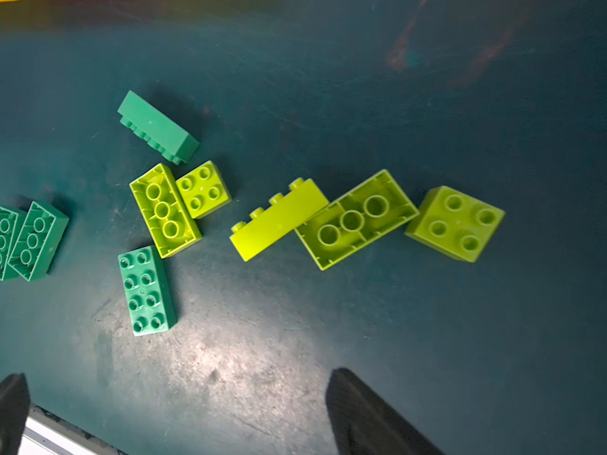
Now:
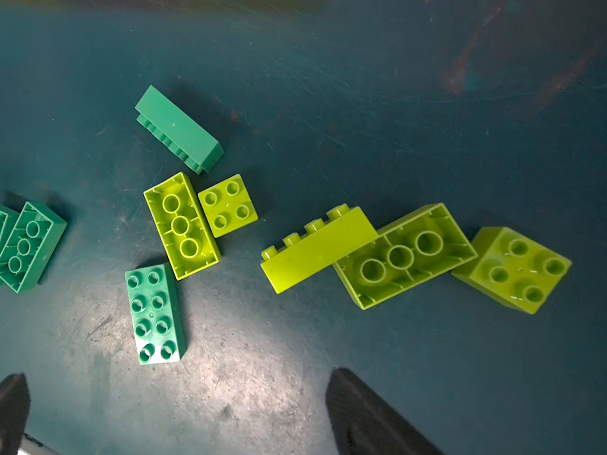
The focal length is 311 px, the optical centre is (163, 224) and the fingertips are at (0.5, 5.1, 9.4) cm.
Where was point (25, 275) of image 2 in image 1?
[35, 265]
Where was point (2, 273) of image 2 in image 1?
[15, 265]
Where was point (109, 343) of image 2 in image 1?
[110, 321]
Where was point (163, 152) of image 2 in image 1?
[146, 148]
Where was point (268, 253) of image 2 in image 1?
[237, 227]
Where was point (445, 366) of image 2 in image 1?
[404, 319]
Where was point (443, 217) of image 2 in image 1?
[387, 181]
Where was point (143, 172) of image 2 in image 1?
[131, 167]
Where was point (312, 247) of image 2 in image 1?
[272, 218]
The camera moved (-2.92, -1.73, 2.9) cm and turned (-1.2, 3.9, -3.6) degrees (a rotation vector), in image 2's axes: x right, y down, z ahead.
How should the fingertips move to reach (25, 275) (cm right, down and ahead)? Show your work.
Match in image 1: (35, 265)
Lens distortion: small
With the camera's turn undone = (35, 265) rotated by (1.2, -3.9, 3.6) degrees = (8, 251)
Disparity in y = 251 − 275 = -24 px
Pixels from centre = 251 − 224 = 27 px
Depth = (focal length × move down − pixels from centre × move ahead) ÷ disparity = (311 × (-1.73) − 27 × 2.9) ÷ (-24) = (-538.03 − 78.3) ÷ (-24) = -616.33 ÷ (-24) = 25.7 cm
Right of the camera ≈ -11.5 cm
Down from the camera ≈ 3.9 cm
Offset = (right, down, depth) − fingertips = (-11.5, 3.9, 25.7) − (0.5, 5.1, 9.4) = (-12.0, -1.2, 16.3) cm
Between the fingers? no
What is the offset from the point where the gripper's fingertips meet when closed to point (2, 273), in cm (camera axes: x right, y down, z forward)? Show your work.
Match in image 1: (15, 265)
Lens distortion: small
With the camera's turn undone = (15, 265) rotated by (1.2, -3.9, 3.6) degrees = (-14, 249)
Disparity in y = 249 − 273 = -24 px
Pixels from centre = 249 − 224 = 25 px
Depth = (focal length × move down − pixels from centre × move ahead) ÷ disparity = (311 × (-1.73) − 25 × 2.9) ÷ (-24) = (-538.03 − 72.5) ÷ (-24) = -610.53 ÷ (-24) = 25.4 cm
Right of the camera ≈ -13.2 cm
Down from the camera ≈ 3.7 cm
Offset = (right, down, depth) − fingertips = (-13.2, 3.7, 25.4) − (0.5, 5.1, 9.4) = (-13.7, -1.4, 16.0) cm
Between the fingers? no
